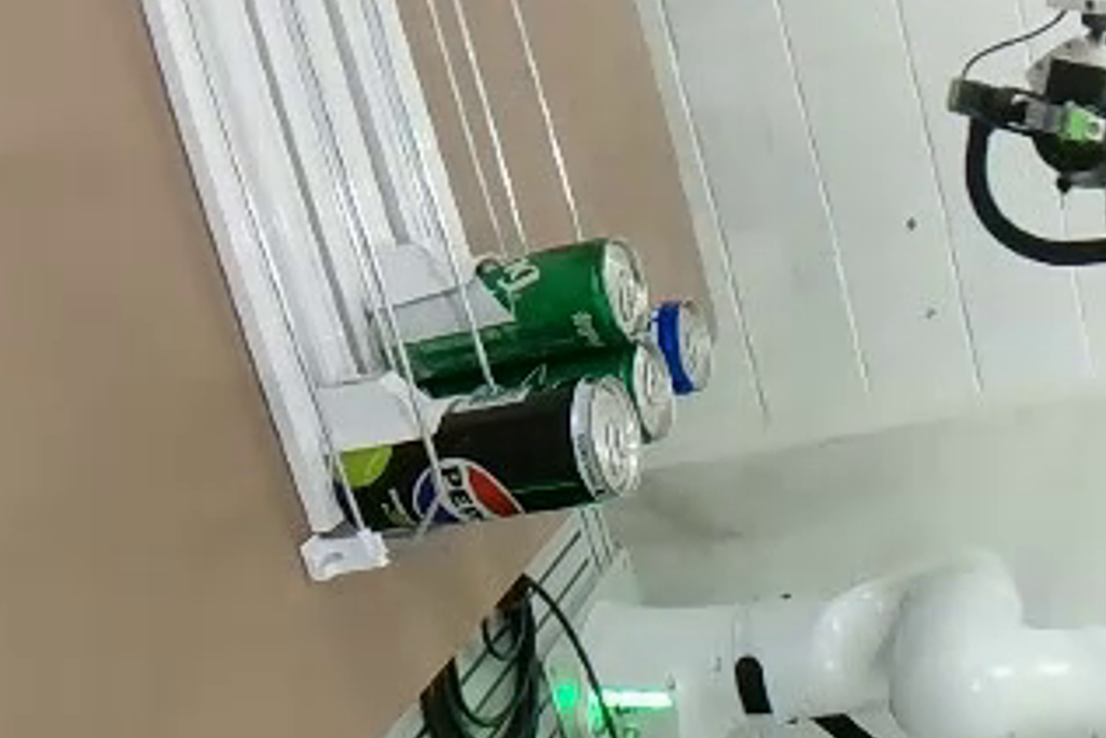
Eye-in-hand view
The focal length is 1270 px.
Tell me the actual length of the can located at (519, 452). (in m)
0.136 m
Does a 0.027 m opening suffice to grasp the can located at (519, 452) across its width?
No
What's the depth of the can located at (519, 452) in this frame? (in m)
0.533 m
